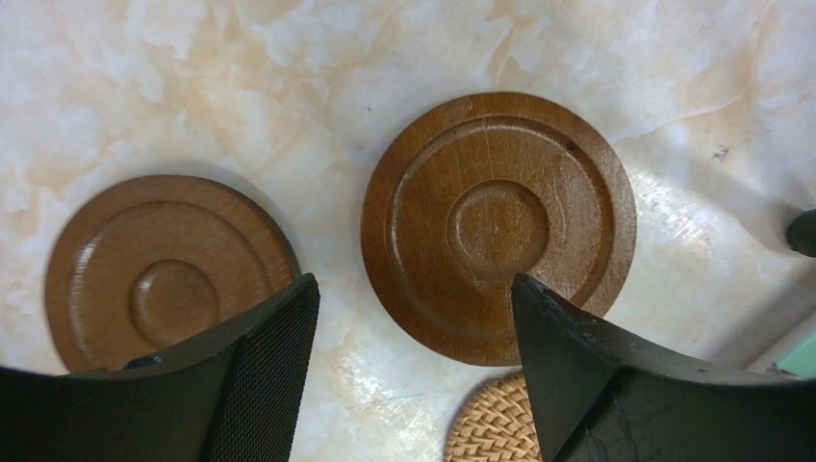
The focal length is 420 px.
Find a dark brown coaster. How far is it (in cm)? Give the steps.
Location: (499, 199)
Opposite edges: (377, 292), (615, 156)
Apparent size = sqrt((615 - 377)**2 + (292 - 156)**2) = 274 px
Real size ~ 11.1 cm
Depth = focal length * real size / apparent size = 420 * 11.1 / 274 = 17.0 cm
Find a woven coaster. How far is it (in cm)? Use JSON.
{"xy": [491, 437], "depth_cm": 18.0}
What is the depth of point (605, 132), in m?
0.17
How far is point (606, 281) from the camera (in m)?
0.17
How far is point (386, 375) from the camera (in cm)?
18.3
